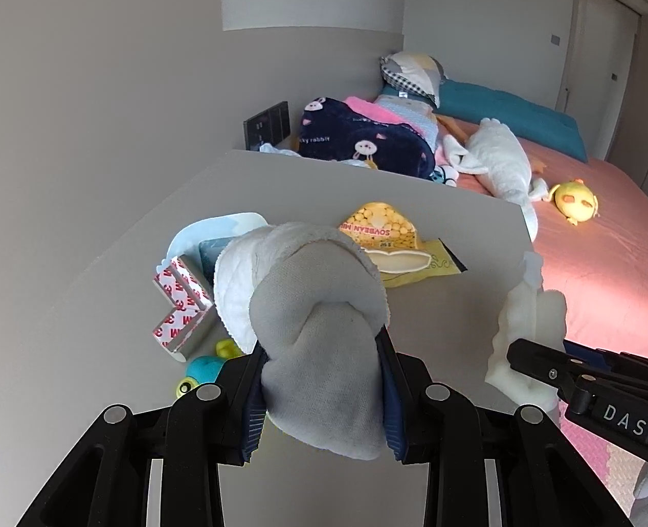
(1) Checking: how far is the rolled cloth at 309,305 from my camera right now? Use mm.
Solution: About 101 mm.
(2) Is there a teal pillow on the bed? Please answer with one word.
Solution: Yes
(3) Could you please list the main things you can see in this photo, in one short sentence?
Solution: I can see a grey cloth, a yellow packet, a red and white patterned item, a small blue and green toy, a bed with pillows and plush toys, and black grippers.
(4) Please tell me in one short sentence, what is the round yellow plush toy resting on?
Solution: The round yellow plush toy is on the pink bed.
(5) Judge whether the surface at 455,224 lies more than 150 mm away from the camera.
Solution: Yes.
